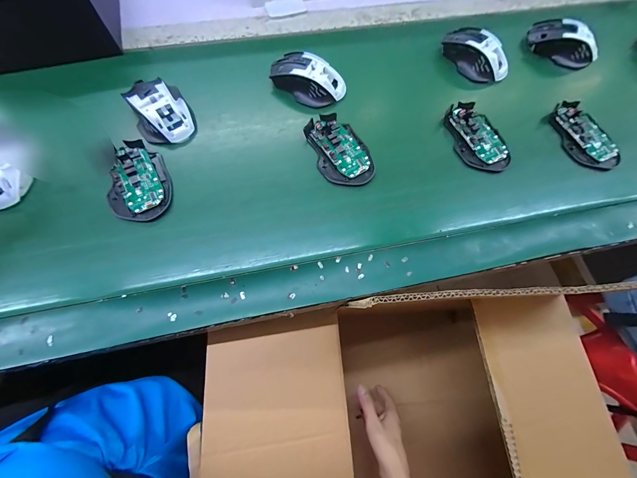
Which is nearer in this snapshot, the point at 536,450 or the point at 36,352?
the point at 36,352

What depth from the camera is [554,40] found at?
44.0cm

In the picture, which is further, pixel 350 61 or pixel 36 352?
pixel 350 61

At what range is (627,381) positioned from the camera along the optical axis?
0.58 metres

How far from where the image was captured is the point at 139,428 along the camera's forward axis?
345 mm

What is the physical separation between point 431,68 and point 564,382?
0.52m

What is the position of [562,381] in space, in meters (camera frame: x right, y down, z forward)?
(0.332, 0.194, 0.367)

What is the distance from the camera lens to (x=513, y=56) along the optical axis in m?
0.46

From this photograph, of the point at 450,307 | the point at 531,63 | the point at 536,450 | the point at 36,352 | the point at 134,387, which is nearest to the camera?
the point at 36,352

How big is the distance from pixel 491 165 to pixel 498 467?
20.80 inches

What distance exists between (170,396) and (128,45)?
1.849 feet

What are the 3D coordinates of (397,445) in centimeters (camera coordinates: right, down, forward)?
(10.7, 28.2, 36.8)

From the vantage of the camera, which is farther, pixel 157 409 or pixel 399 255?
pixel 157 409

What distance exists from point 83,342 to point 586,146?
68.3cm

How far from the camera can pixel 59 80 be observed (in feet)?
1.39

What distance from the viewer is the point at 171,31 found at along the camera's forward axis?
0.46 m

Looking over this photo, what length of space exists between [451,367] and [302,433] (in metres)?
0.37

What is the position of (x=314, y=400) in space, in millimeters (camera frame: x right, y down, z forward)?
(-5, 210, 351)

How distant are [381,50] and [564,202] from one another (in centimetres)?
37.2

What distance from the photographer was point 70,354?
0.28m

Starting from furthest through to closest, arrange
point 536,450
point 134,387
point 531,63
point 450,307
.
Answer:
point 450,307 → point 531,63 → point 134,387 → point 536,450

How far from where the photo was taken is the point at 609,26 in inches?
19.18

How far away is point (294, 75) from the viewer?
0.39m
